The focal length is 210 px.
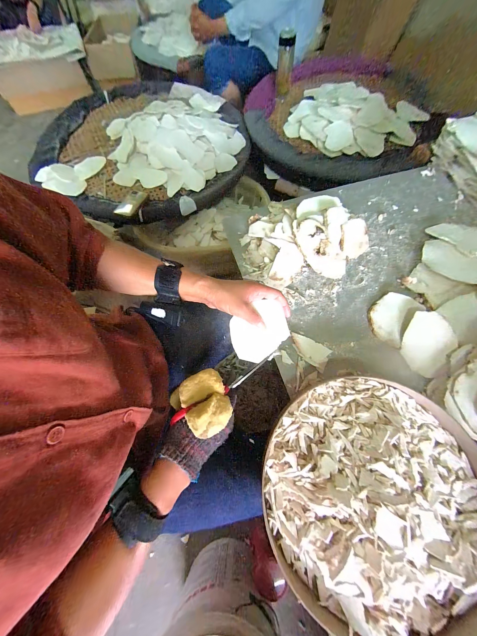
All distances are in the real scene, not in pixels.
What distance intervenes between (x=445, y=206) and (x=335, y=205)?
290 mm

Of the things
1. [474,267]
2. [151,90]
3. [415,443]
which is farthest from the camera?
[151,90]

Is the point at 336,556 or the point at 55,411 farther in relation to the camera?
the point at 336,556

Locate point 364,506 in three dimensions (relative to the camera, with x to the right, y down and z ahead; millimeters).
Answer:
(163, 244, 274)

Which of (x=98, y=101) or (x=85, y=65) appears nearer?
(x=98, y=101)

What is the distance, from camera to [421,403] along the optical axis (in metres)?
0.332

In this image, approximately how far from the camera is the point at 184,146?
0.831 metres

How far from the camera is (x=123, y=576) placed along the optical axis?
0.209m

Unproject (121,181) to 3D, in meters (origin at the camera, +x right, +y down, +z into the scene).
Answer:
(-0.479, -0.558, 0.866)

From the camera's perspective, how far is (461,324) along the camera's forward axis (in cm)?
36.3

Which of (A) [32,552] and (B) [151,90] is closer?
(A) [32,552]

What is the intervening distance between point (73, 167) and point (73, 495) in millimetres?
1225

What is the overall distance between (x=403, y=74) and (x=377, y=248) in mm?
1309

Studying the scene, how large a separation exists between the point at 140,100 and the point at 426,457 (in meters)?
1.817

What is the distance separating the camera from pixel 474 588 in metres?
0.251

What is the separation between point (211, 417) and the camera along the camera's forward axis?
25.7 cm

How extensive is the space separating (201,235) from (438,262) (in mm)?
758

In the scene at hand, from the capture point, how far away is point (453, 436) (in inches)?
12.44

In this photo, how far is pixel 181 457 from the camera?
26.0 centimetres

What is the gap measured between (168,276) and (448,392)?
46.1 centimetres

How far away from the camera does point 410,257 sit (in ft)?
1.461

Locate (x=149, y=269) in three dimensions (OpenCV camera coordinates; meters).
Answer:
(-0.128, -0.071, 0.305)

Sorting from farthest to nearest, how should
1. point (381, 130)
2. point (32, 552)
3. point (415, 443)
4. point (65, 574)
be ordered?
point (381, 130) → point (415, 443) → point (65, 574) → point (32, 552)
